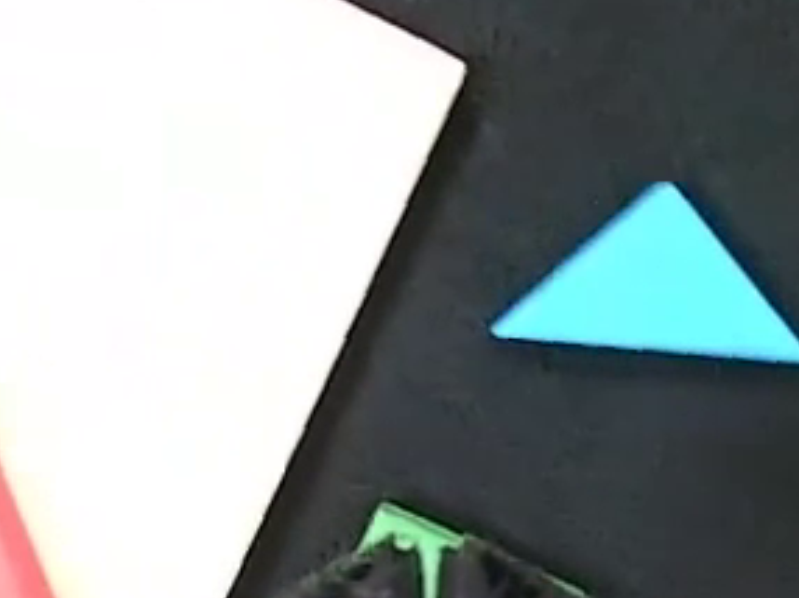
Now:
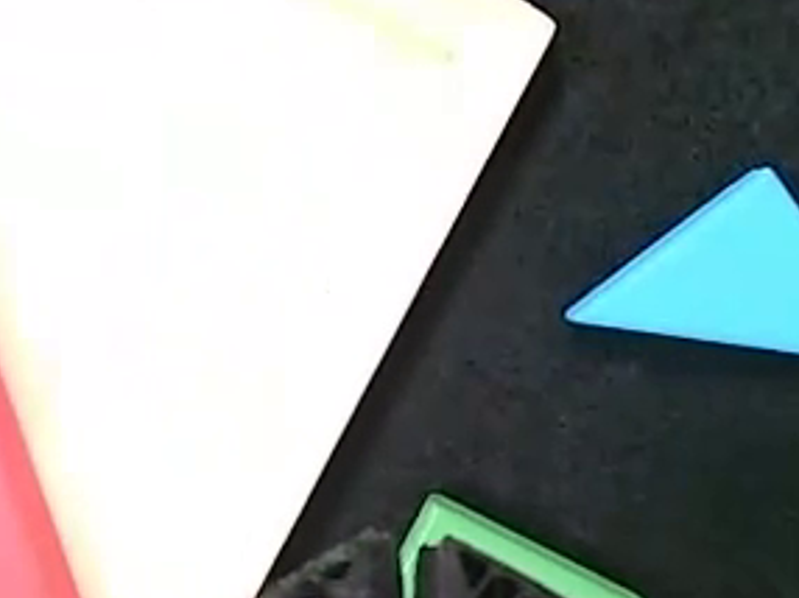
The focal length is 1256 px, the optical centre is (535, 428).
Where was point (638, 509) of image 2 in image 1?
[576, 516]
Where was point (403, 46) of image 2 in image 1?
[335, 95]
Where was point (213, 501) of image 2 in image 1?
[178, 522]
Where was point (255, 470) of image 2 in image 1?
[215, 492]
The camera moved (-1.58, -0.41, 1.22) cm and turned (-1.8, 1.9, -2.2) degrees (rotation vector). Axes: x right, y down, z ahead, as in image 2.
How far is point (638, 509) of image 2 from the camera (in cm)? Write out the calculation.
Same point in image 1: (576, 516)
Lens distortion: small
With the camera's turn undone = (576, 516) rotated by (1.8, -1.9, 2.2) degrees = (532, 477)
Shift in x = 532 - 638 = -106 px
Pixels from centre = 532 - 535 = -3 px
Depth = (focal length · move right - pixels from centre · move ahead) / shift = (1256 · (-1.58) - (-3) · 1.22) / (-106) = (-1984.48 - (-3.66)) / (-106) = -1980.82 / (-106) = 18.7 cm
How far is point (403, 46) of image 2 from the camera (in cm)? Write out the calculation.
Same point in image 1: (335, 95)
Lens distortion: small
With the camera's turn undone = (335, 95) rotated by (1.8, -1.9, 2.2) degrees = (304, 42)
Shift in x = 304 - 403 = -99 px
Pixels from centre = 304 - 535 = -231 px
Depth = (focal length · move right - pixels from centre · move ahead) / shift = (1256 · (-1.58) - (-231) · 1.22) / (-99) = (-1984.48 - (-281.82)) / (-99) = -1702.66 / (-99) = 17.2 cm
